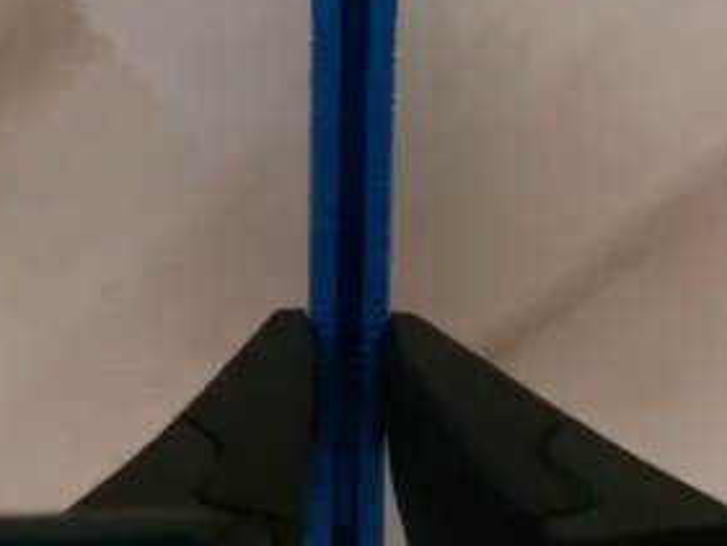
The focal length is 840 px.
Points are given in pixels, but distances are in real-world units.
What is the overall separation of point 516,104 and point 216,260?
0.157 feet

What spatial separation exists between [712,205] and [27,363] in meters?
0.102

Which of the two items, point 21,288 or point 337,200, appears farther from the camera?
point 21,288

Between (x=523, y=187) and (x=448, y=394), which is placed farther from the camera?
(x=523, y=187)

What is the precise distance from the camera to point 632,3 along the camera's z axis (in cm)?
11.6

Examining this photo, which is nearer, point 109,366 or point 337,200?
point 337,200

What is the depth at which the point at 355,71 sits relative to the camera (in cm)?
9.8

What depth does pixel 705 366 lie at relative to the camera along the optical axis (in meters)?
0.129

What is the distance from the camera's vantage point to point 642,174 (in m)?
0.121

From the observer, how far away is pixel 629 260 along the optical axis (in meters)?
0.124

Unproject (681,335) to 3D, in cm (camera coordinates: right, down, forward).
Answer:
(4.5, 0.9, 12.7)

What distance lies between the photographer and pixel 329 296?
0.102m

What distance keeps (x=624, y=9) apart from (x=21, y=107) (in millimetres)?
85

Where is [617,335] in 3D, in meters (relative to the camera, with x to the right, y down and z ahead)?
(0.036, 0.009, 0.127)

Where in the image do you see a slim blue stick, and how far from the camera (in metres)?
(350,104), 0.098 metres

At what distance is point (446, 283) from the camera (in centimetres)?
12.4

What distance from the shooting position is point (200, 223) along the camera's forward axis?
12.0cm

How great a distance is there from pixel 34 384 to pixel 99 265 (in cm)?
2.2
